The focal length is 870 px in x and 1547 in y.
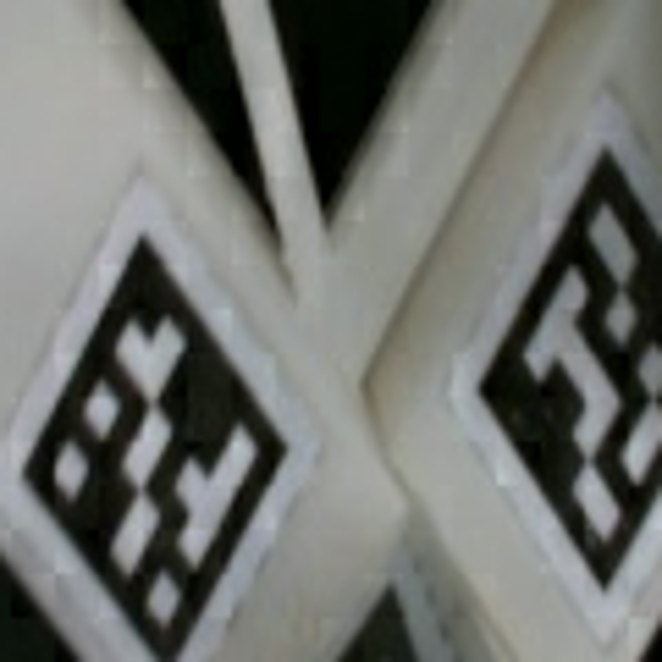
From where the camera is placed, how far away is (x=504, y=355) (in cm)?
9.7

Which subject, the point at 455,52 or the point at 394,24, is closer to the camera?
the point at 455,52

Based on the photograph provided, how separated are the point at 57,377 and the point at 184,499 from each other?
0.050ft

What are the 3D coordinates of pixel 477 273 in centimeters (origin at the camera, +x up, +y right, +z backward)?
(0.4, 1.6, -9.8)

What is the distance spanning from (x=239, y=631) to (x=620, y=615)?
0.044m

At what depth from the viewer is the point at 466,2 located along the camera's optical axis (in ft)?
0.328

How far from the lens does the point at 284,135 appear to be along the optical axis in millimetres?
100

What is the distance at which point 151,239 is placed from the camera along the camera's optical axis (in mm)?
91

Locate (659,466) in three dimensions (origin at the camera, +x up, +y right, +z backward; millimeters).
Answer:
(-9, 37, -100)

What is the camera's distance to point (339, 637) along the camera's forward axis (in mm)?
86

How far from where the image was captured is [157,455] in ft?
0.309

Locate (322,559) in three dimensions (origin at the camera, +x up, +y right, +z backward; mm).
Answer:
(-14, -1, -97)

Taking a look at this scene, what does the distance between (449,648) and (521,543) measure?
0.026 m

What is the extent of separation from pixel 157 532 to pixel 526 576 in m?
0.042

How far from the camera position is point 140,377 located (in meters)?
0.093

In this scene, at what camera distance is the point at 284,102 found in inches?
3.92

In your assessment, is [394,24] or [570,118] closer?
[570,118]

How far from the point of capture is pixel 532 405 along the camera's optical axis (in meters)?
0.098
